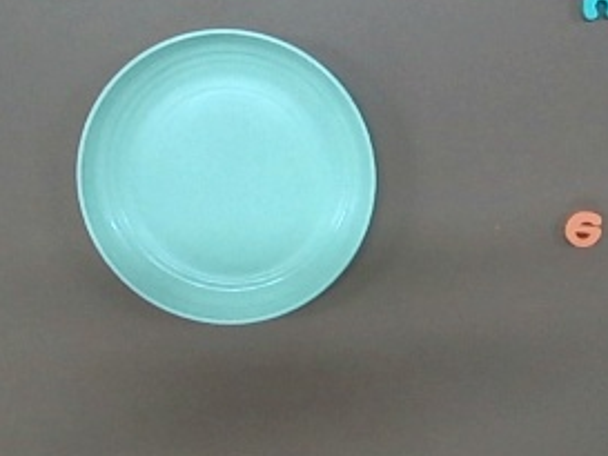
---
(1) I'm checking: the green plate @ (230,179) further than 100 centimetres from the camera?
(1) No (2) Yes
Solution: 1
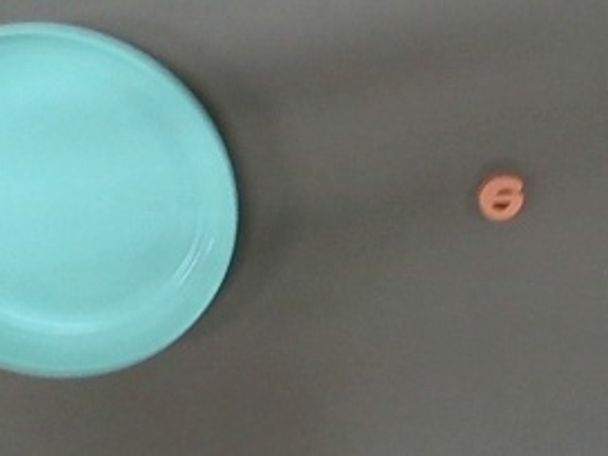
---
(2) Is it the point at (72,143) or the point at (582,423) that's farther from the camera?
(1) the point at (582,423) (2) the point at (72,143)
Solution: 1
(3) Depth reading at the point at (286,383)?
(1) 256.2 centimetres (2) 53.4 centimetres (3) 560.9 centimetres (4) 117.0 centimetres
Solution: 2
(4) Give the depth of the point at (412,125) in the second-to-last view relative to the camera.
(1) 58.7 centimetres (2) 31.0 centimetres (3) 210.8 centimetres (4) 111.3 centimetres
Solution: 1
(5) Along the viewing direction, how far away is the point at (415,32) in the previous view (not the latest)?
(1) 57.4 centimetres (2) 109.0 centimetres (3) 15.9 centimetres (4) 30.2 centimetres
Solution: 1
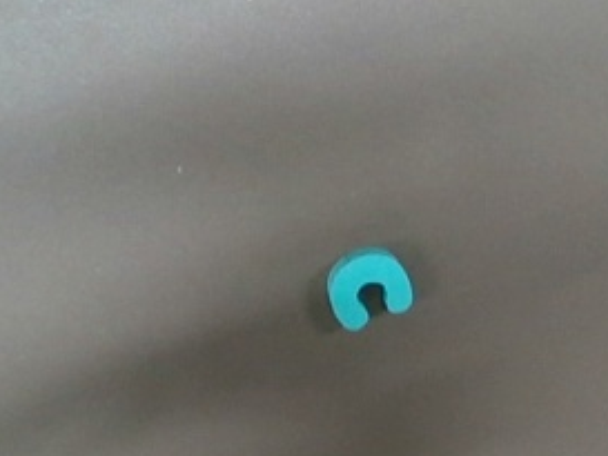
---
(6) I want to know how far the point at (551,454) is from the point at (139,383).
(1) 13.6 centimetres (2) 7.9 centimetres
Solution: 1
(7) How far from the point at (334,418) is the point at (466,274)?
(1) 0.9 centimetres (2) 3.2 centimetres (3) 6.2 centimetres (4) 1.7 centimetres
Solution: 3
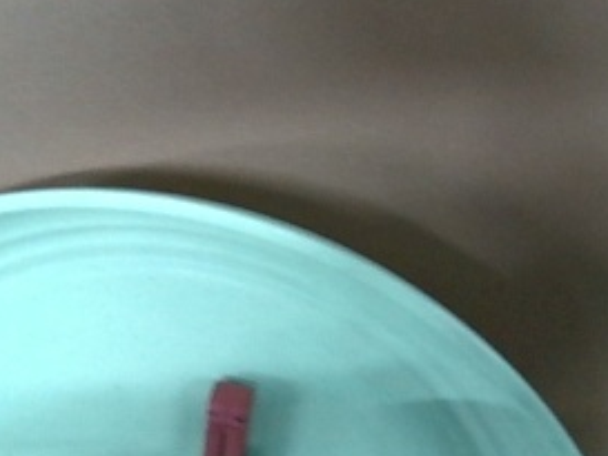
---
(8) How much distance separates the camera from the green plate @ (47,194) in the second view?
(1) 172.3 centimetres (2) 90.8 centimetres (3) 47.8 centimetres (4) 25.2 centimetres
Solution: 3
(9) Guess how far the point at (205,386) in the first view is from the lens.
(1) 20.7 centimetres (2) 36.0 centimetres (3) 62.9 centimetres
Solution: 3
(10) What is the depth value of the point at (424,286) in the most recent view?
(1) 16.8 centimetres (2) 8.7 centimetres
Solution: 1
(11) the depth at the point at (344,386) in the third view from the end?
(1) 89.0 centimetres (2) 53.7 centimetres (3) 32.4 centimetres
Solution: 2
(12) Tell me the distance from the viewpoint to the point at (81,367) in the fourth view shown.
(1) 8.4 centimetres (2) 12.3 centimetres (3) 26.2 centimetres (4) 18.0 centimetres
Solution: 4
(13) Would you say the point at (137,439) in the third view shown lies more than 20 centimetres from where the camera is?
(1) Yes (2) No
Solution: 1
